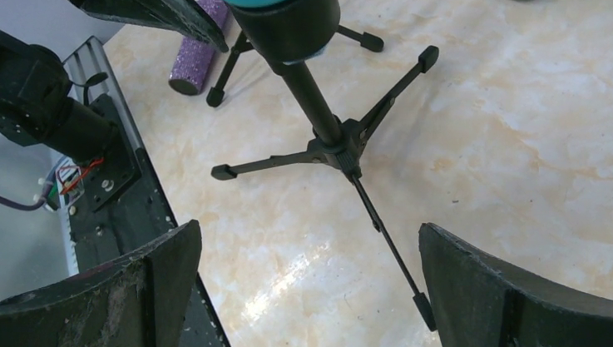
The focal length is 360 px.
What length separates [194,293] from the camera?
305 mm

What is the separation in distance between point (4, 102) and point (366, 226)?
356mm

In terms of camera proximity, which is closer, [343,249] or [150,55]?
[343,249]

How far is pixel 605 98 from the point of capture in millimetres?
231

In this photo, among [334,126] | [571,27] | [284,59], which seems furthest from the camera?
[571,27]

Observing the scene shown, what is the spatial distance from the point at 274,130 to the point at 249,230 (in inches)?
4.04

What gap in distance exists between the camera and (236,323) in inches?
10.89

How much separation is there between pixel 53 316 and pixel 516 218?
0.238 m

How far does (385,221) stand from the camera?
26.1cm

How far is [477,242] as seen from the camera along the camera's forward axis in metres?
0.226

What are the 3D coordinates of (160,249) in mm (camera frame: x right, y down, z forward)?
(-45, 23, 111)

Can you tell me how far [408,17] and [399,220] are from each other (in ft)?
0.674

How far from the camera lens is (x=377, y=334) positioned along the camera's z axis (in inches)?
8.97

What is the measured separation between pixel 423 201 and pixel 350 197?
57mm

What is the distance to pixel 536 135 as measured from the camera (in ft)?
0.787

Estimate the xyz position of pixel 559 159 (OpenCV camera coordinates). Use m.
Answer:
(0.165, -0.009, 0.227)

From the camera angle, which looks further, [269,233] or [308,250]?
[269,233]

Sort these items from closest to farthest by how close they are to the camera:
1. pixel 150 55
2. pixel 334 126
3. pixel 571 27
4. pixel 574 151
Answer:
pixel 334 126 < pixel 574 151 < pixel 571 27 < pixel 150 55

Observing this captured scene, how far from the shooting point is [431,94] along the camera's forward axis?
0.961 feet

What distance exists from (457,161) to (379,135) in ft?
0.221

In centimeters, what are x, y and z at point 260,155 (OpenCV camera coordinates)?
(-4.3, -1.7, 34.7)

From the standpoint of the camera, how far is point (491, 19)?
0.984 ft

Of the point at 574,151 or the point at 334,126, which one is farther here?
the point at 574,151
